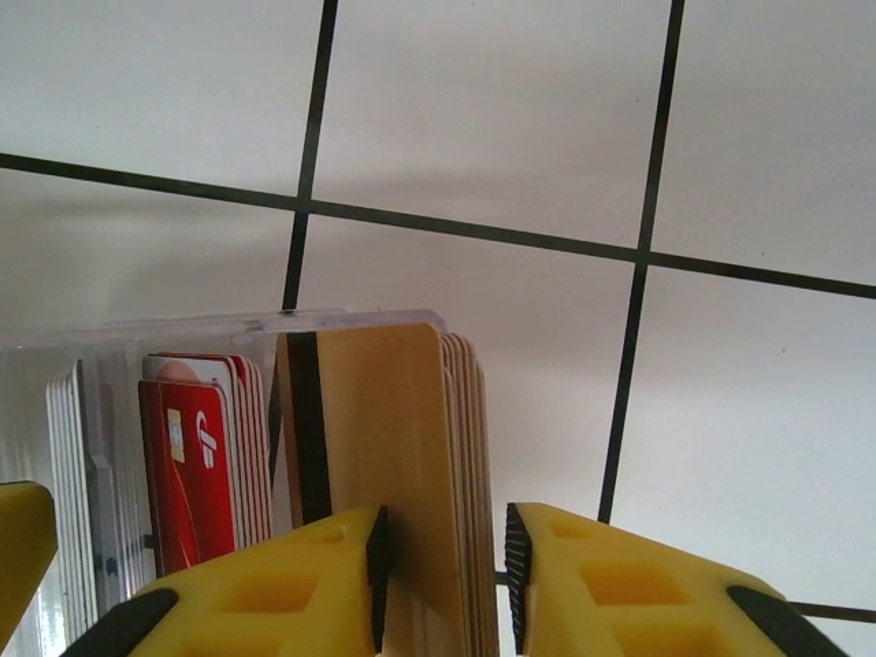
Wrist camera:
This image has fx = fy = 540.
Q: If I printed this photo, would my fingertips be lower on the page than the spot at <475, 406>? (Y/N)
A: Y.
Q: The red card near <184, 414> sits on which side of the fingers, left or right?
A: Left.
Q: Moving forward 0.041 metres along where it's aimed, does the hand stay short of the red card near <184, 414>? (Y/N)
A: N.
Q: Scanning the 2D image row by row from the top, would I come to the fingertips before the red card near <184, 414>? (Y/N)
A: N.
